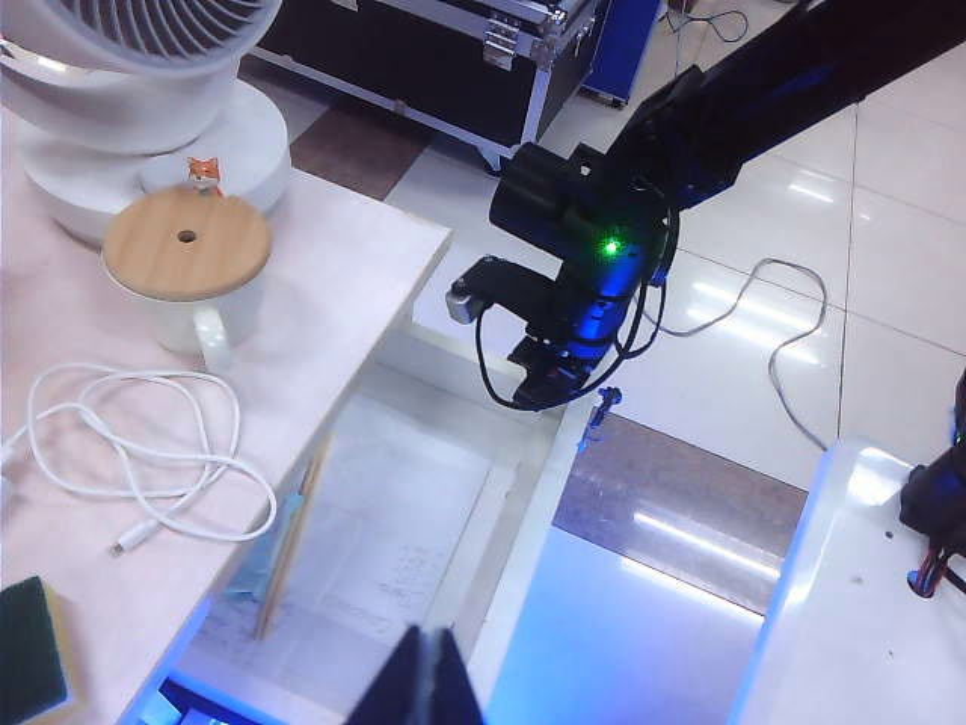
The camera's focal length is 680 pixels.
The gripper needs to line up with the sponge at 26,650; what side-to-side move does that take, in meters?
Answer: left by 0.229 m
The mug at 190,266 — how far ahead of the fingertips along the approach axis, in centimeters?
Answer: 35.7 cm
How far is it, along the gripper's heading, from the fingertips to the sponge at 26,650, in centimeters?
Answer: 16.5 cm
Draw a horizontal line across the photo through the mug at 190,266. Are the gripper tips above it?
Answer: no
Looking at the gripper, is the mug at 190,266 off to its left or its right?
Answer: left
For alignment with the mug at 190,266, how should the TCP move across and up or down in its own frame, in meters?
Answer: left by 0.193 m, then down by 0.082 m
